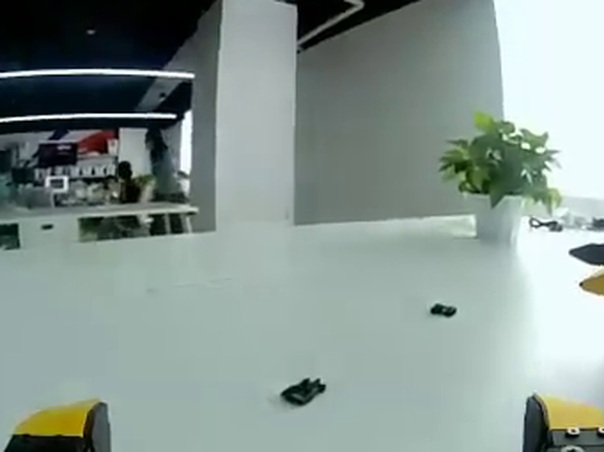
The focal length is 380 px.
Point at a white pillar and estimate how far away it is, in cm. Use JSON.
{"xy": [240, 52], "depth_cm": 291.0}
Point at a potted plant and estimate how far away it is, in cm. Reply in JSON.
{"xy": [503, 165], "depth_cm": 89.9}
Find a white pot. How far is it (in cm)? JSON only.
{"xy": [495, 224], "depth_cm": 93.3}
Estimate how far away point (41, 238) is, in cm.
182.7
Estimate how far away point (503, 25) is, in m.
2.16
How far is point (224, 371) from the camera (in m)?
0.27
